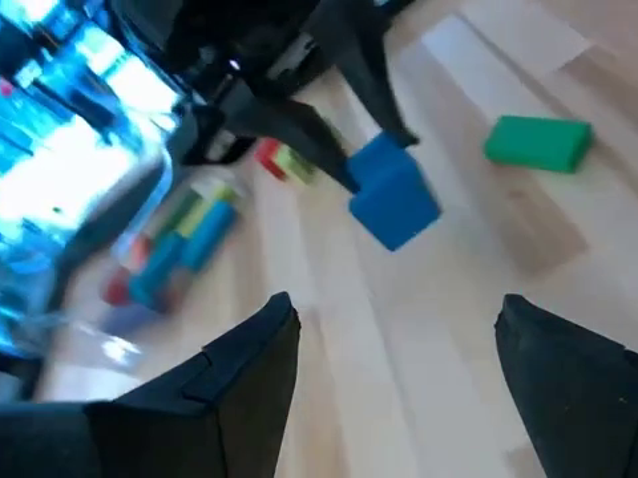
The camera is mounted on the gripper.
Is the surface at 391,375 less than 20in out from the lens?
yes
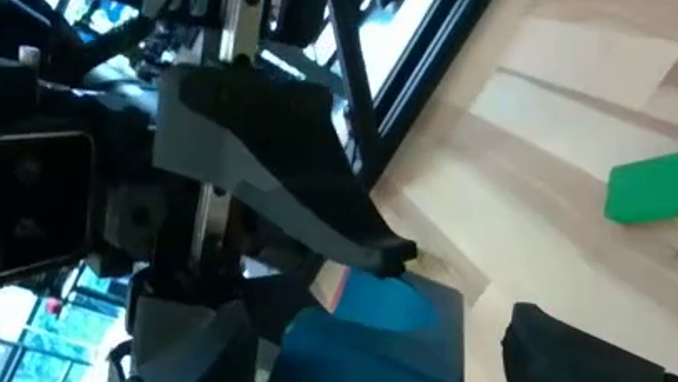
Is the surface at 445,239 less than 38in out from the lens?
yes
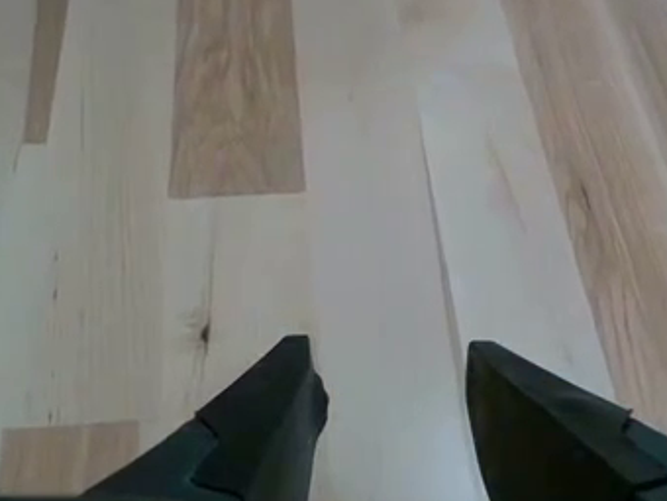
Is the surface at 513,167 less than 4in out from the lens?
no
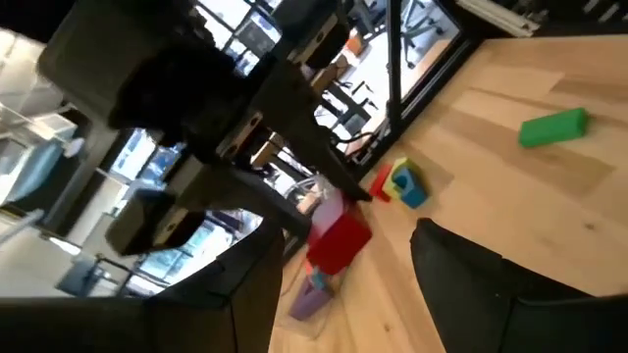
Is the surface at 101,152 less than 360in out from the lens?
yes
